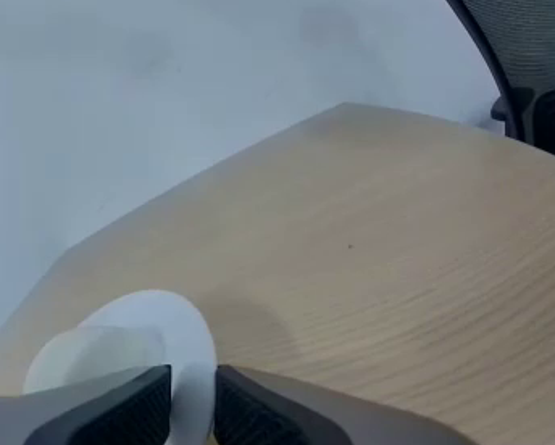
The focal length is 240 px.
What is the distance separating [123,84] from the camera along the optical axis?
46.8cm

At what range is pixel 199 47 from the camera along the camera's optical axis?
0.480m

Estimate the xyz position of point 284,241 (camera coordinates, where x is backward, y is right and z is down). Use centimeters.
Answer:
(-23.1, 0.7, 1.7)

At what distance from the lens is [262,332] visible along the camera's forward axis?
0.153 metres

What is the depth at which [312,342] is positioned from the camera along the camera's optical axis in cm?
13.7

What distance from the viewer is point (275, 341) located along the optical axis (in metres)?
0.146

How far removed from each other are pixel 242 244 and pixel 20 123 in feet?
2.421

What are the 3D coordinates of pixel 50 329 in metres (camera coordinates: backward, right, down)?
(-0.243, -0.337, 0.163)

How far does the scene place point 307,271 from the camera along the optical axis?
189 mm

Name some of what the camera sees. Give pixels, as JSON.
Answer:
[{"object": "plate", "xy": [187, 339]}]

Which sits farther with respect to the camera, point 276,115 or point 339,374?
point 276,115

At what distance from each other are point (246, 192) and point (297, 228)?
0.492ft

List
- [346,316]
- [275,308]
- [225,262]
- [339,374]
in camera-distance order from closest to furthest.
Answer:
[339,374]
[346,316]
[275,308]
[225,262]

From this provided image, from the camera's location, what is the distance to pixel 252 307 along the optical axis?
0.175 m

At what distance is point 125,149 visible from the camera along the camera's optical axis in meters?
0.531

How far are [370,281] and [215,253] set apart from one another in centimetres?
15.8

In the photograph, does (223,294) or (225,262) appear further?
(225,262)

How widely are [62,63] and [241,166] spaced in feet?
1.728
